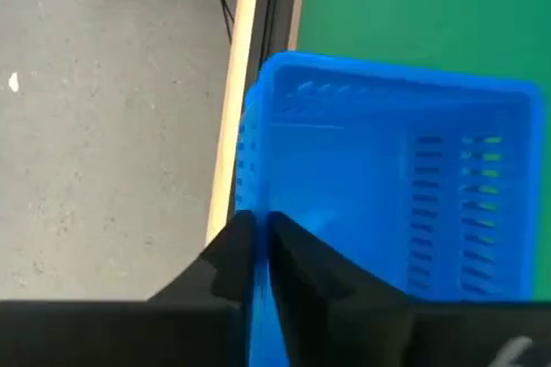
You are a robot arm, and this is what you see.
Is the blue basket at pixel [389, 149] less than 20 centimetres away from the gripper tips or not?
yes
